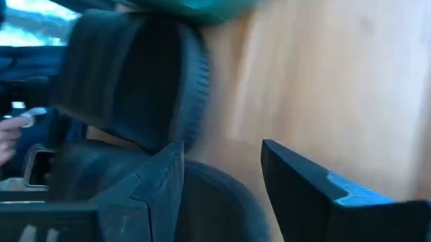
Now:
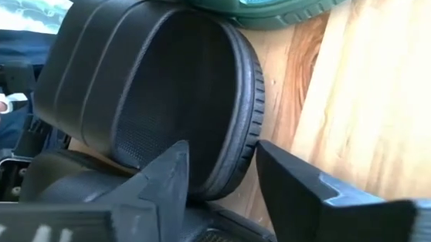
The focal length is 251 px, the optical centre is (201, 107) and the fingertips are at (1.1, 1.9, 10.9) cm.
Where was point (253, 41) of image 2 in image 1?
[207, 34]
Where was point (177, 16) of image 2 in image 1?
[148, 23]
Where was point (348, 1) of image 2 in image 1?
out of view
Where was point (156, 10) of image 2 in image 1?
[136, 21]
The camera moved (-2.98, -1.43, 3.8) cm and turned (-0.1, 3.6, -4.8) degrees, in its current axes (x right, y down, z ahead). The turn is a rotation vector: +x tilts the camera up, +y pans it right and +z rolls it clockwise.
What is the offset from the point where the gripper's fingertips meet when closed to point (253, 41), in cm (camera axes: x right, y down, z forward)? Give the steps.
In image 1: (207, 34)
Lens distortion: small
Without the rotation = (207, 34) rotated by (0.1, -3.6, 4.8) degrees = (197, 34)
Shift in x = 197 - 253 = -56 px
Pixels from centre = 197 - 201 = -4 px
Depth = (focal length × move right - pixels from centre × move ahead) / shift = (251 × (-2.98) - (-4) × 3.8) / (-56) = (-747.98 - (-15.2)) / (-56) = -732.78 / (-56) = 13.1 cm
Right of the camera = (x - centre x) × depth / focal length = (253 - 201) × 13.1 / 251 = 2.7 cm
Down from the camera = (y - centre y) × depth / focal length = (41 - 107) × 13.1 / 251 = -3.4 cm
From the fingertips = (right, down, depth) - fingertips = (2.7, -3.4, 13.1) - (1.1, 1.9, 10.9) = (1.6, -5.3, 2.2) cm
Between the fingers? no
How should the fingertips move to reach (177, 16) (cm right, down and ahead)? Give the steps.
In image 1: (148, 23)
Lens distortion: small
Without the rotation = (148, 23) rotated by (0.1, -3.6, 4.8) degrees = (139, 16)
Shift in x = 139 - 177 = -38 px
Pixels from centre = 139 - 201 = -62 px
Depth = (focal length × move right - pixels from centre × move ahead) / shift = (251 × (-2.98) - (-62) × 3.8) / (-38) = (-747.98 - (-235.6)) / (-38) = -512.38 / (-38) = 13.5 cm
Right of the camera = (x - centre x) × depth / focal length = (177 - 201) × 13.5 / 251 = -1.3 cm
Down from the camera = (y - centre y) × depth / focal length = (16 - 107) × 13.5 / 251 = -4.9 cm
From the fingertips = (right, down, depth) - fingertips = (-1.3, -4.9, 13.5) - (1.1, 1.9, 10.9) = (-2.4, -6.8, 2.6) cm
Between the fingers? no
